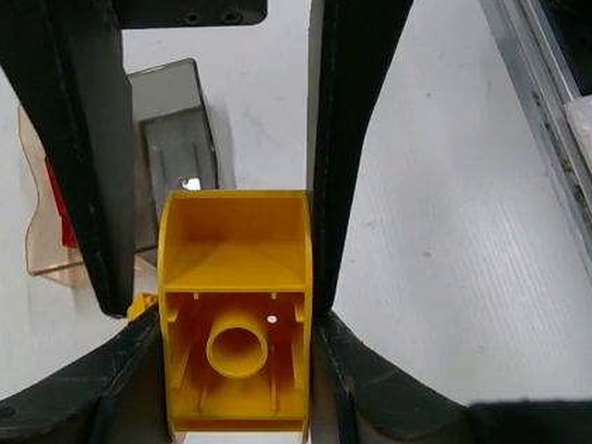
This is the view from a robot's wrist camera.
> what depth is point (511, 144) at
48.9 cm.
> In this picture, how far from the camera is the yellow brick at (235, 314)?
12.0 cm.
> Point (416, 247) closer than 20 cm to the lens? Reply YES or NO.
NO.
